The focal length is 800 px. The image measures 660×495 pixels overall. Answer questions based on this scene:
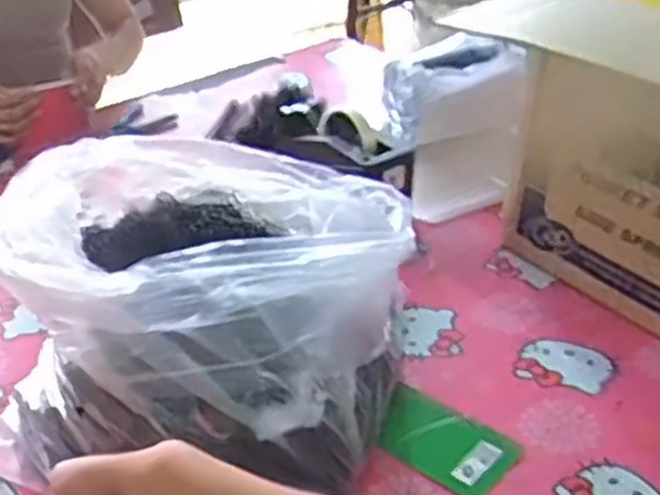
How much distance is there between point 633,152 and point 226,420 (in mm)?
468

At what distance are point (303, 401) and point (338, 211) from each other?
0.17 m

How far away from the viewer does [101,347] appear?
1.899 ft

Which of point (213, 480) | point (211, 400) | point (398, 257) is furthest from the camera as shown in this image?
point (398, 257)

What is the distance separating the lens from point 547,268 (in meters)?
0.93

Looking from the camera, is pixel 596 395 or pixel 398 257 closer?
pixel 398 257

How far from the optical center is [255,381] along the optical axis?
585mm

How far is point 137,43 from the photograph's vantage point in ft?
4.96

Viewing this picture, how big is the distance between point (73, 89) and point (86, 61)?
0.05 metres

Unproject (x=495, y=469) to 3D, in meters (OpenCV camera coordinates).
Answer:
(0.135, 0.187, 0.690)

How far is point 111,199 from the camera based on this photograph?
2.487 ft

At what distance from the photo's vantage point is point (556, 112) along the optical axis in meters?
0.86

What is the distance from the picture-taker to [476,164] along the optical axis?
119.4 centimetres

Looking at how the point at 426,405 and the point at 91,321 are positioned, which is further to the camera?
the point at 426,405

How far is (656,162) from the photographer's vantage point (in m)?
0.79

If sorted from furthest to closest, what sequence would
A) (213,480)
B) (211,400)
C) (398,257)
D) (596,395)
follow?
(596,395) > (398,257) > (211,400) > (213,480)

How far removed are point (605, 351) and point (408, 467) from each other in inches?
9.86

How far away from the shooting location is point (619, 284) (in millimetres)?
858

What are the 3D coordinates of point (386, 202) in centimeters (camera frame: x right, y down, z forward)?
(4.7, -3.9, 74.5)

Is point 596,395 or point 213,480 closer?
point 213,480

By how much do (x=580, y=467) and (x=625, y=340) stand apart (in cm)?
17.6

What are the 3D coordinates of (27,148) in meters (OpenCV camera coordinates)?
(-0.458, -0.152, 1.175)

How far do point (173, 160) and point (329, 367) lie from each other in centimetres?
27.5
